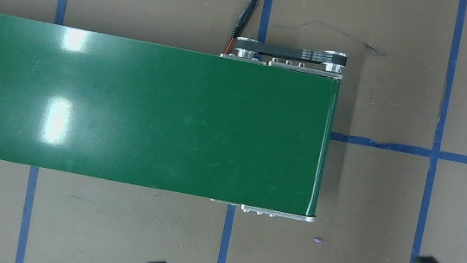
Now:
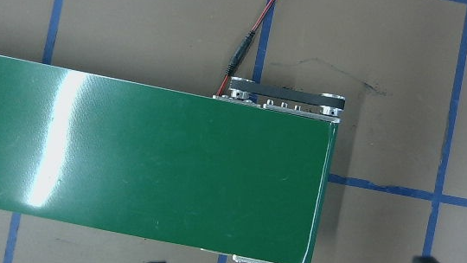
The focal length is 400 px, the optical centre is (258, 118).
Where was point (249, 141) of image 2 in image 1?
[255, 97]
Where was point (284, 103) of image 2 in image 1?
[289, 61]
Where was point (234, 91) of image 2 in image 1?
[240, 50]
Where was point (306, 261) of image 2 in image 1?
[310, 210]
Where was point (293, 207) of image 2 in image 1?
[298, 159]
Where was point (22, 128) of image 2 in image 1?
[38, 86]
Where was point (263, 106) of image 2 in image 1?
[268, 64]
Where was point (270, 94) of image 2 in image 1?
[275, 53]
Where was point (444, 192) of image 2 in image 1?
[441, 149]
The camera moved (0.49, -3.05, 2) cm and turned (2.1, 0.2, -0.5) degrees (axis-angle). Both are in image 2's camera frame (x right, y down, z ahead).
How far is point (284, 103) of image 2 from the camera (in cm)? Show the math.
In image 1: (289, 61)
Lens distortion: small
Without the rotation = (289, 61) rotated by (-2.1, -0.2, 0.5) degrees = (288, 76)
Disparity in y = 76 - 103 = -27 px
Pixels from centre = 76 - 118 = -42 px
Depth = (focal length * move down - pixels from centre * move ahead) / disparity = (400 * (-3.05) - (-42) * 2) / (-27) = (-1220 - (-84)) / (-27) = -1136 / (-27) = 42.1 cm
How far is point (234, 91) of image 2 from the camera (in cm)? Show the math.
In image 1: (240, 50)
Lens distortion: small
Without the rotation = (240, 50) rotated by (-2.1, -0.2, 0.5) degrees = (239, 65)
Disparity in y = 65 - 91 = -26 px
Pixels from centre = 65 - 118 = -53 px
Depth = (focal length * move down - pixels from centre * move ahead) / disparity = (400 * (-3.05) - (-53) * 2) / (-26) = (-1220 - (-106)) / (-26) = -1114 / (-26) = 42.8 cm
